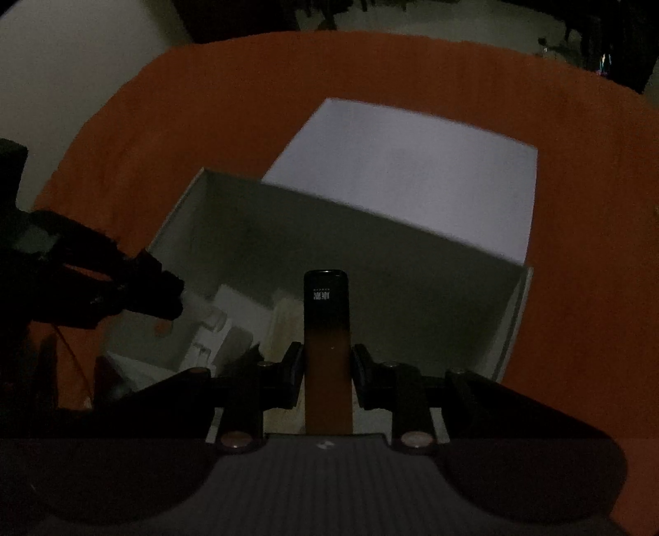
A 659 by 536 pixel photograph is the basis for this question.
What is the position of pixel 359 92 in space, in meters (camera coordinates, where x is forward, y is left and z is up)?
(0.518, -0.050, 0.380)

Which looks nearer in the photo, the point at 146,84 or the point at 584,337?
the point at 584,337

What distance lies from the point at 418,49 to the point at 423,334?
66.1 centimetres

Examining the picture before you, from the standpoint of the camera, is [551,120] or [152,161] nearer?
[551,120]

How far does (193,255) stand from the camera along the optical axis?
37.6 centimetres

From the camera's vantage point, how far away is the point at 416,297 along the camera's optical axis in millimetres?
347

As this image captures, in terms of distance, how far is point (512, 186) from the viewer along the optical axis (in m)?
0.335

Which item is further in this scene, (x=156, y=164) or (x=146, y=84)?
(x=146, y=84)

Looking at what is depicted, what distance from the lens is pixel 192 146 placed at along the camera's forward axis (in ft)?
1.905

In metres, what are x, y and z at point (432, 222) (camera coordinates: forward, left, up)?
(0.344, -0.115, 0.075)

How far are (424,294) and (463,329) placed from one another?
0.199 ft

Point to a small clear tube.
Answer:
[210,315]

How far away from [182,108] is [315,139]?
1.749 feet

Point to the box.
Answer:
(370,264)

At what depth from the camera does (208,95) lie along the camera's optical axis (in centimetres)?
66.3

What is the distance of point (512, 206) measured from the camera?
0.328 m

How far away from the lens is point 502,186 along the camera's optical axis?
13.31 inches

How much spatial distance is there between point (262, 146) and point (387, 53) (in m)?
0.389

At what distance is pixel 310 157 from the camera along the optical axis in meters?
0.423
